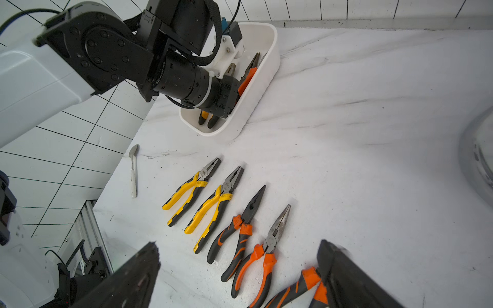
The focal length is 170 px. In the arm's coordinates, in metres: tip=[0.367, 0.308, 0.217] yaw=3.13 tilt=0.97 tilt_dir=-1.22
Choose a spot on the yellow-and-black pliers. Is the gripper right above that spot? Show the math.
Yellow-and-black pliers: at (197, 182)
Spot straight below the gripper: (301, 243)
Gap right in the image ≈ -0.200 m
Gap up in the image ≈ 0.108 m
Image right, in the arm's axes = (cos(yaw), sin(yaw)) = (cos(3.13), sin(3.13)) = (-1.000, 0.012)
Image up, in the arm's axes = (-sin(yaw), cos(yaw)) = (-0.012, -1.000)
Move = gap right * image right + gap up * image up = -0.200 * (-1.000, 0.012) + 0.108 * (-0.012, -1.000) = (0.199, -0.110) m
New position = tip + move = (0.367, 0.308) + (0.199, -0.110) = (0.566, 0.198) m
Distance to move = sqrt(0.199^2 + (-0.110)^2) = 0.227 m
Lined up (within 0.02 m)? 0.227 >= 0.02, so no
